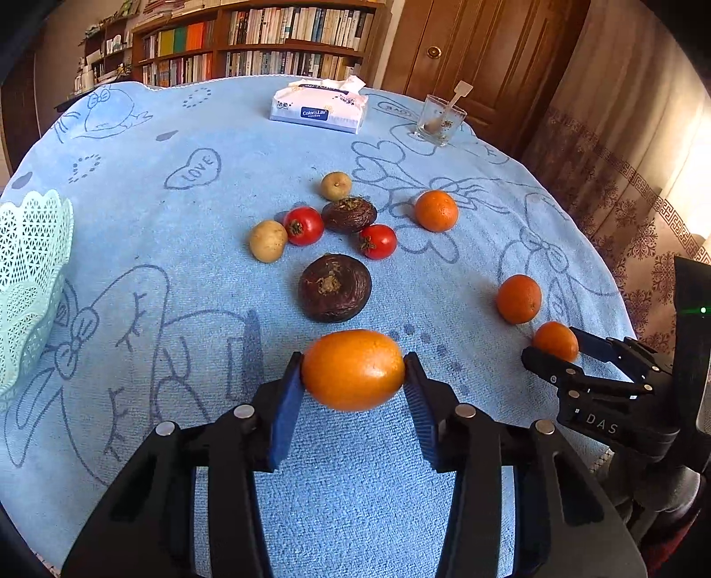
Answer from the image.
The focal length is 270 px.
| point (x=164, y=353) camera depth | 12 cm |
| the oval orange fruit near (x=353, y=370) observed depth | 10 cm |
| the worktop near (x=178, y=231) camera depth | 17 cm |
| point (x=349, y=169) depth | 27 cm |
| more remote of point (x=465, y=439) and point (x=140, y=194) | Point (x=140, y=194) |
